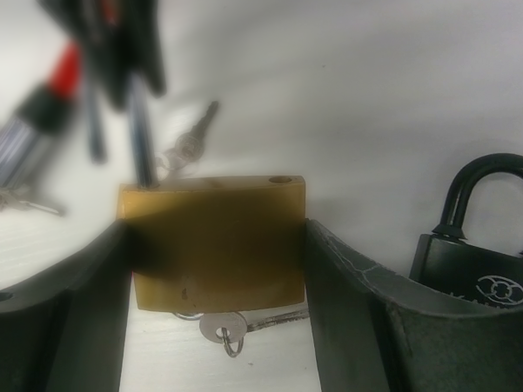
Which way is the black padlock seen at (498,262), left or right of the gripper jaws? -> Right
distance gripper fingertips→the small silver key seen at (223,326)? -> ~61 mm
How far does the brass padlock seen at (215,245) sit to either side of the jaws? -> 2 mm left
